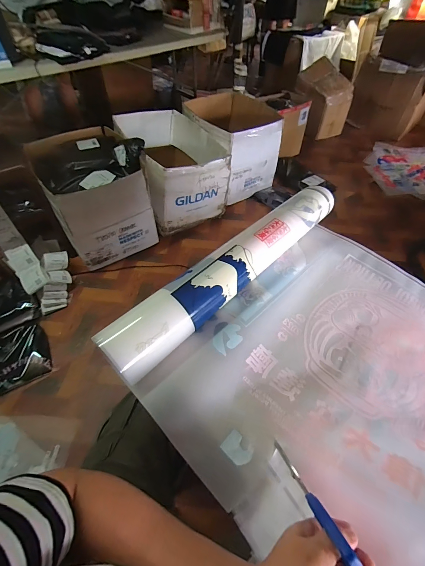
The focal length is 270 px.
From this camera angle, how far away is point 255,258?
53.9 cm

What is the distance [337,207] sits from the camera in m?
1.738

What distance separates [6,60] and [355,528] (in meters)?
1.862

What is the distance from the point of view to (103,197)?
1.191 m

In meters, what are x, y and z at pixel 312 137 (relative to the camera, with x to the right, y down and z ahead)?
(0.814, -1.194, 2.211)

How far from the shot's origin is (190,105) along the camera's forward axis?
5.460 ft

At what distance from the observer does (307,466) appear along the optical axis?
367 millimetres

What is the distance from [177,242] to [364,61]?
6.668 ft

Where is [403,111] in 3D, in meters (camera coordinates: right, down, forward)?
(1.437, -1.289, 2.034)

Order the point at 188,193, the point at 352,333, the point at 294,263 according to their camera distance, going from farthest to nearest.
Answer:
the point at 188,193
the point at 294,263
the point at 352,333

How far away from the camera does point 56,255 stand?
128.7 centimetres

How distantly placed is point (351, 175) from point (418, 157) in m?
0.603

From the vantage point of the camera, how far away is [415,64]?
191.8 centimetres

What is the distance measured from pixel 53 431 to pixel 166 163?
1621 millimetres

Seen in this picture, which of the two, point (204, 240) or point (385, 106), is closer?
point (204, 240)

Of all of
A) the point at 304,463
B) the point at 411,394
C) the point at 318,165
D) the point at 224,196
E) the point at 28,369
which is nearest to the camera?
the point at 304,463

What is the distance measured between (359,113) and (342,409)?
254.5cm

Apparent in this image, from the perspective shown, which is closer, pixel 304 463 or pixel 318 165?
pixel 304 463

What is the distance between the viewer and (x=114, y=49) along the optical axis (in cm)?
147.1

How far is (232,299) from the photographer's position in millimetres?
544

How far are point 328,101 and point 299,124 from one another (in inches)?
15.43

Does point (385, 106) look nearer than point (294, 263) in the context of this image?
No

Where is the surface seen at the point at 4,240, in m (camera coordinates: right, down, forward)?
(-0.931, -0.189, 1.210)
